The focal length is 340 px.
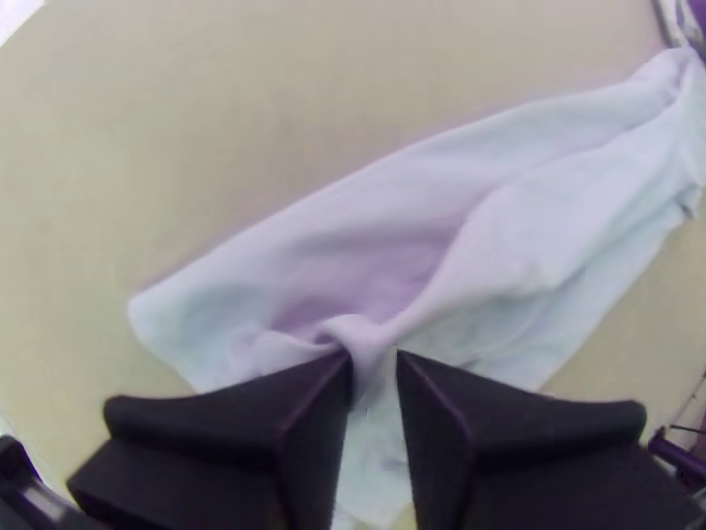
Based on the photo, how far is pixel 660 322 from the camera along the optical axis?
9.80 inches

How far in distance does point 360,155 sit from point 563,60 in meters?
0.195

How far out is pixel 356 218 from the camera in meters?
0.158

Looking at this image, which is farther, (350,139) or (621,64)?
(621,64)

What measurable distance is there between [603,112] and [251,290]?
26.5 centimetres

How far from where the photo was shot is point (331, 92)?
0.553 feet

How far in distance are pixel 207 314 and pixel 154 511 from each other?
0.131 metres

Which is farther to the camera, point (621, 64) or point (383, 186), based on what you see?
point (621, 64)

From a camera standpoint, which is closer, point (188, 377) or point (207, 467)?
point (207, 467)

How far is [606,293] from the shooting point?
8.14 inches

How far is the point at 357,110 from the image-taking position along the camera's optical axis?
0.172 metres

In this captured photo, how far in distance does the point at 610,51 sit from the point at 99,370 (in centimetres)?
48.9

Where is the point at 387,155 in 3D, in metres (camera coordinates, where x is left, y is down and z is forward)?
(-0.018, -0.059, 0.175)

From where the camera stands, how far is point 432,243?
0.168m

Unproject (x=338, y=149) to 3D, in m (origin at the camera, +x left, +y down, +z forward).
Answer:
(0.008, -0.061, 0.173)

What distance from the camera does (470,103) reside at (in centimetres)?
18.4

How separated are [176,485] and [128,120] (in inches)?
7.46

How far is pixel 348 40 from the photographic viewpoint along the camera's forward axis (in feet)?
0.546

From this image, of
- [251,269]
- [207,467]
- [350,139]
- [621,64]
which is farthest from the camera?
[621,64]

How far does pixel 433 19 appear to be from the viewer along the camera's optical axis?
0.174 metres

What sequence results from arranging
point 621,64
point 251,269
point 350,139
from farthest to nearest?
point 621,64
point 350,139
point 251,269

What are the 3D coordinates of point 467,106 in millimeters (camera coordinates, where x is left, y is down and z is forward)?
(-69, -98, 183)

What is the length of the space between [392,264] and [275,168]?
0.078 meters
